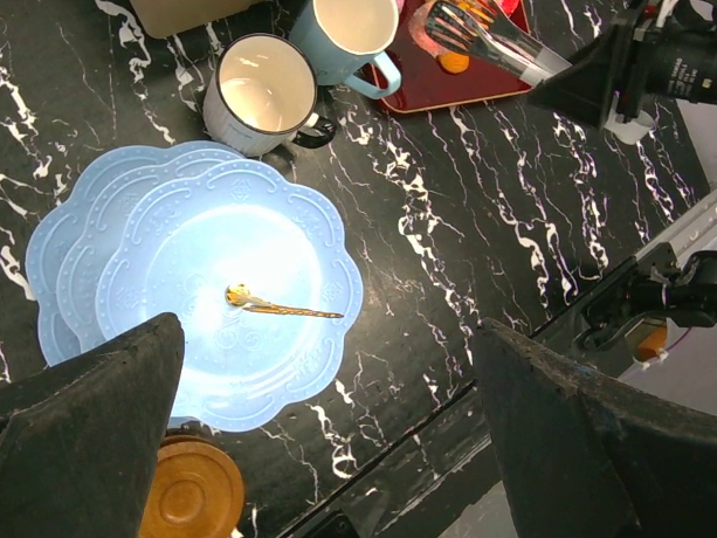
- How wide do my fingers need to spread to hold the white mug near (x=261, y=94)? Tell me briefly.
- The span of the white mug near (x=261, y=94) from edge to edge is 10.1 centimetres.
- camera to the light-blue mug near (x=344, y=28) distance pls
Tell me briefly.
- In camera coordinates, the light-blue mug near (x=344, y=28) has a depth of 44.5 centimetres.
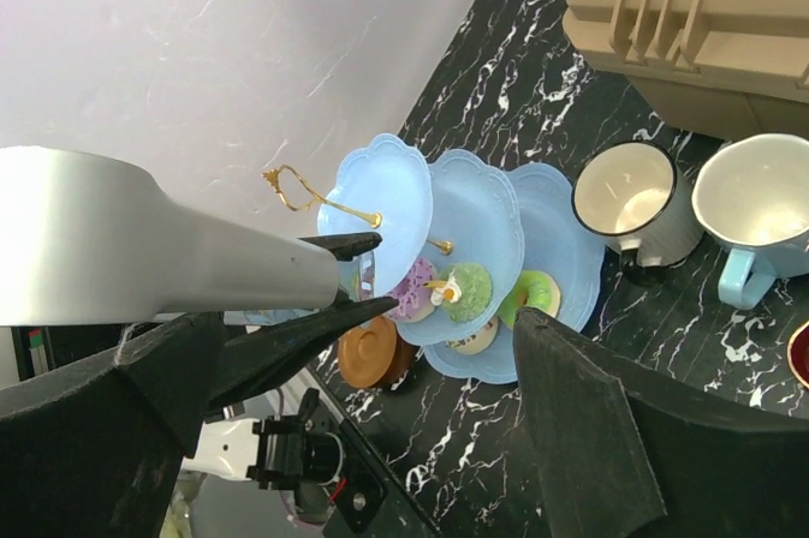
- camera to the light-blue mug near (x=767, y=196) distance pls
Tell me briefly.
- In camera coordinates, the light-blue mug near (x=767, y=196) has a depth of 34.9 centimetres.
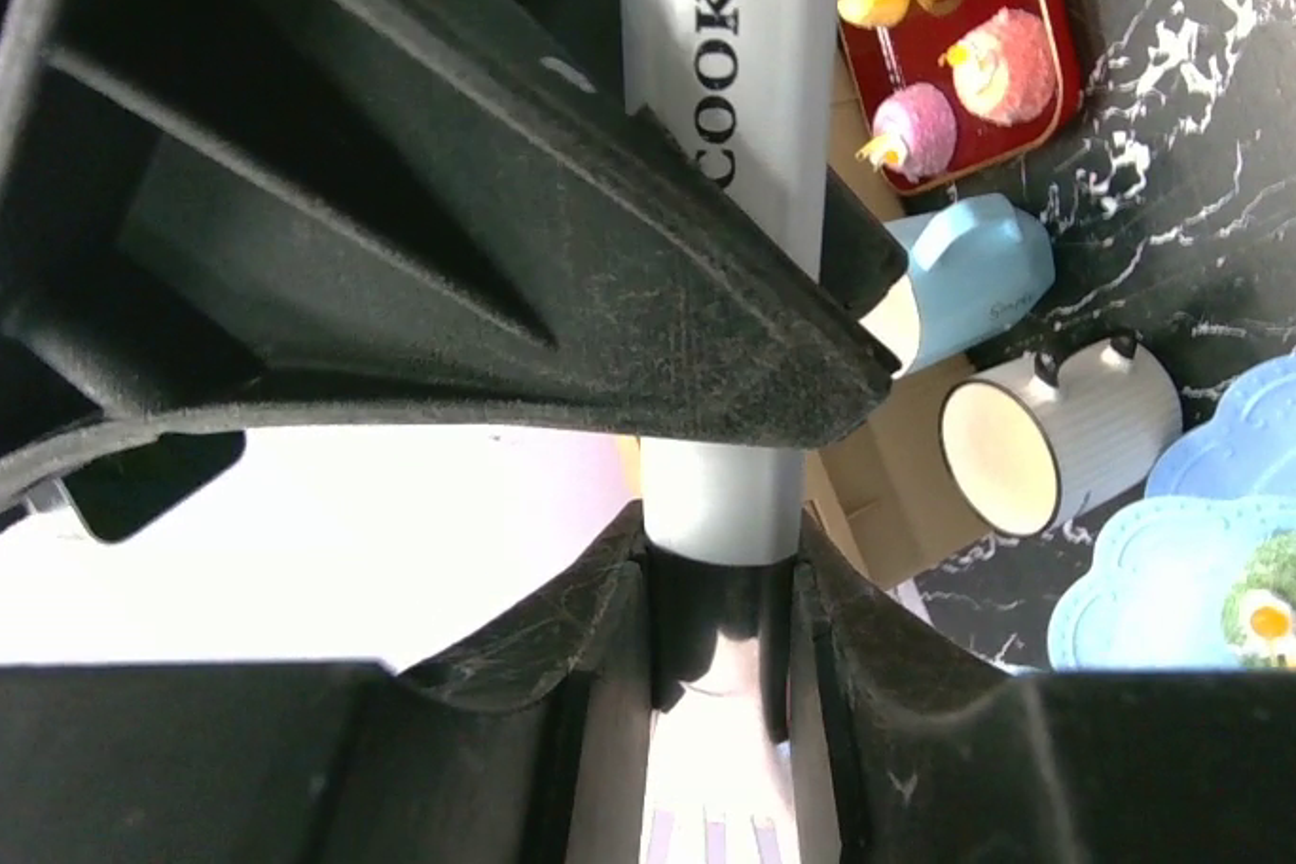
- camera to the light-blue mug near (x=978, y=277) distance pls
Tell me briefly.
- In camera coordinates, the light-blue mug near (x=978, y=277) has a depth of 43.0 centimetres.
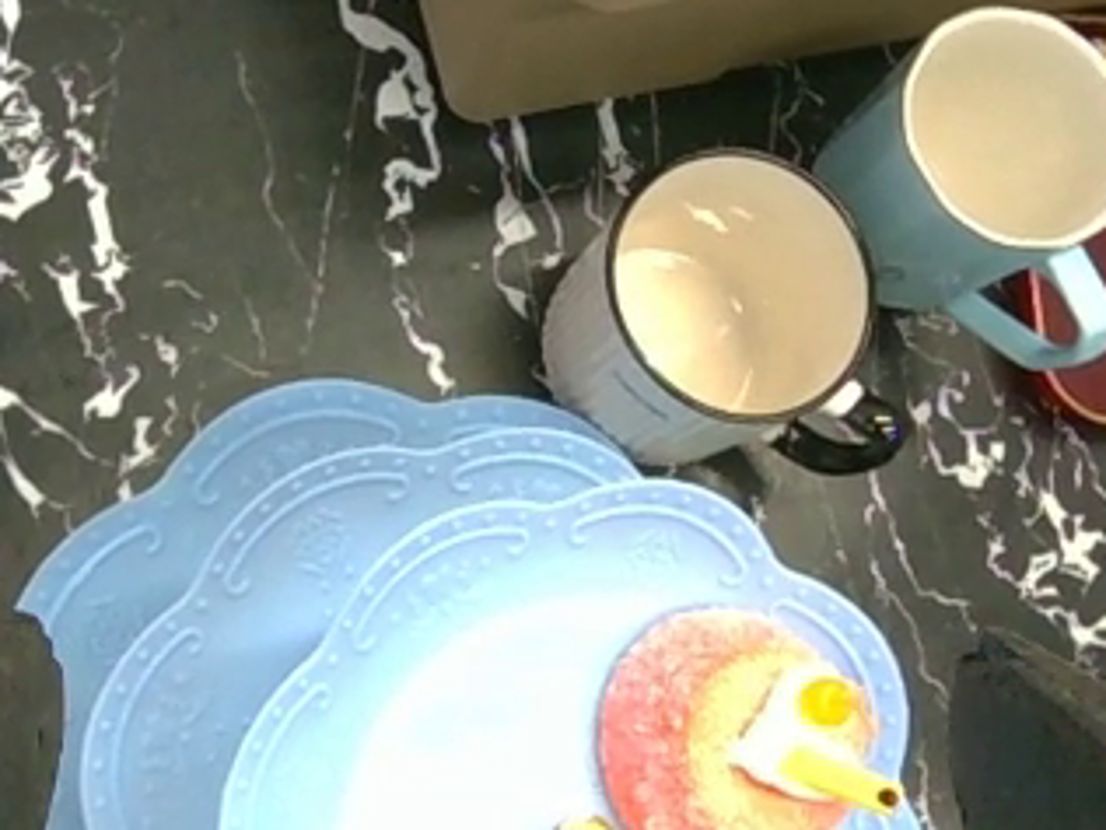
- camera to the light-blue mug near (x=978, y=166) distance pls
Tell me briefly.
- In camera coordinates, the light-blue mug near (x=978, y=166) has a depth of 48.7 centimetres.
